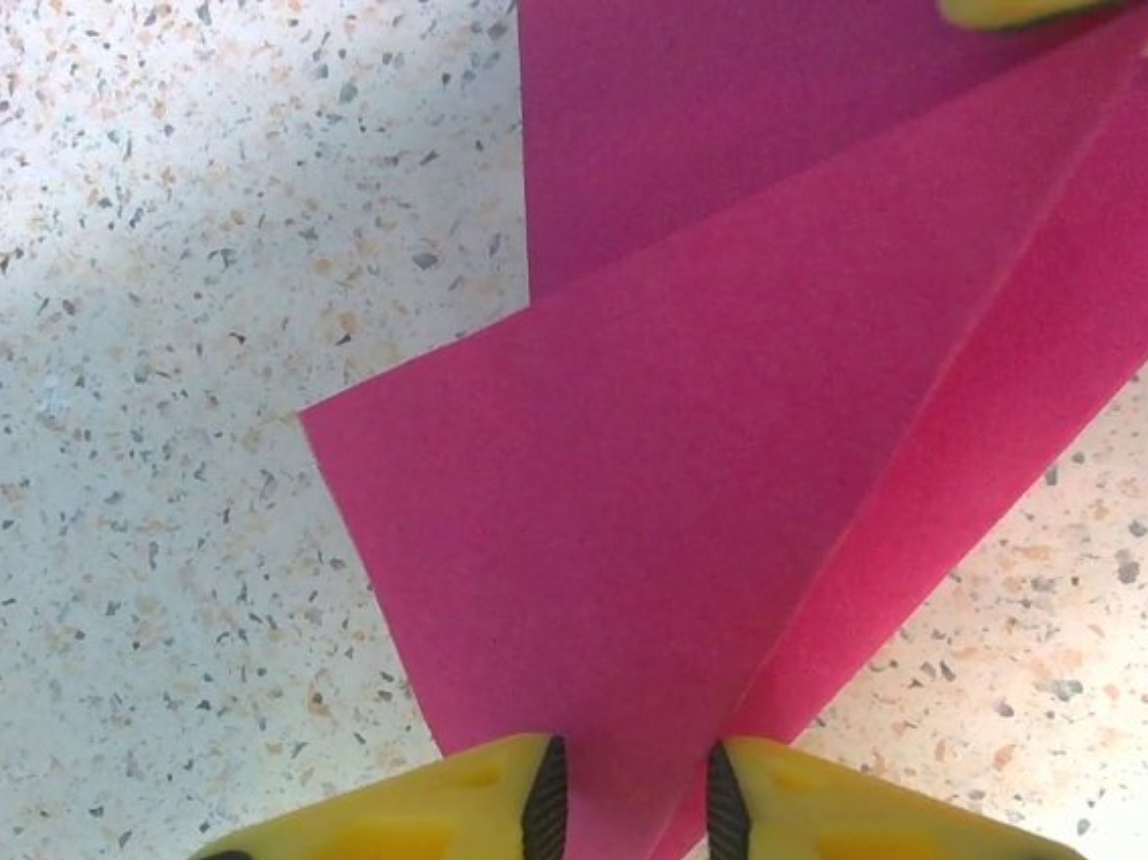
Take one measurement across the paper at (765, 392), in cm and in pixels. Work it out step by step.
Real size ≈ 9.1 cm
Edge pixels: (526, 171), (951, 565)
Size in the image = √((951 - 526)² + (565 - 171)²) = 580 px
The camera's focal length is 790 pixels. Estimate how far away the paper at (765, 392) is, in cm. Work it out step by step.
Depth = focal length × real size / size in the image = 790 × 9.1 / 580 = 12.4 cm
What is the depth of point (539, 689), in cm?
12.1
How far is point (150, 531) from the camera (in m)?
0.14
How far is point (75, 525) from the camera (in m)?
0.15
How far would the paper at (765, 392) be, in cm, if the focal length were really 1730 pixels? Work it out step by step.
Depth = focal length × real size / size in the image = 1730 × 9.1 / 580 = 27.1 cm
